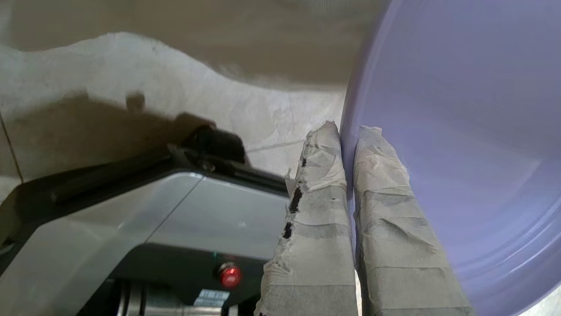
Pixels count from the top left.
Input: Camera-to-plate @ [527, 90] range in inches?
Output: 7 inches
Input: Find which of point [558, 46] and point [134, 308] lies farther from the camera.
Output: Point [134, 308]
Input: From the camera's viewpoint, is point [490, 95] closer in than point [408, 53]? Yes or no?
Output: No
